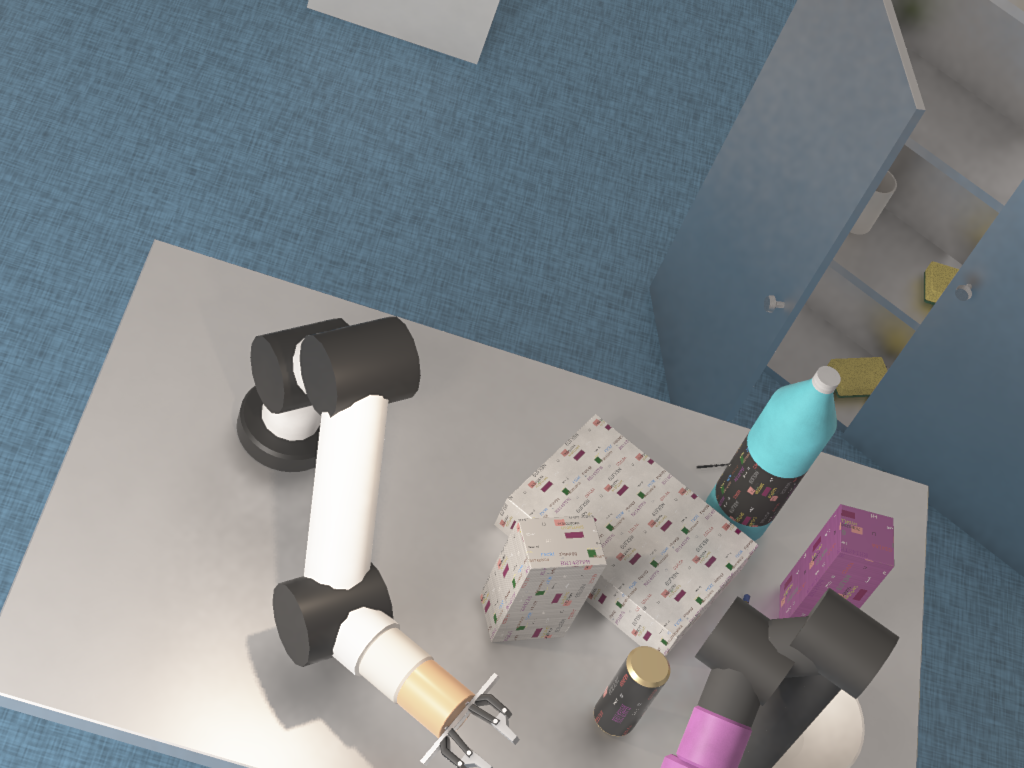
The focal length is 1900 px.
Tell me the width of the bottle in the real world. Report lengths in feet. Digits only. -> 0.3
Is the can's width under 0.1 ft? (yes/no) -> No
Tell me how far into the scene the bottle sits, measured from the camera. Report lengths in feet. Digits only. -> 7.7
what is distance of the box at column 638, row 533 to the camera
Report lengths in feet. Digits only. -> 7.8
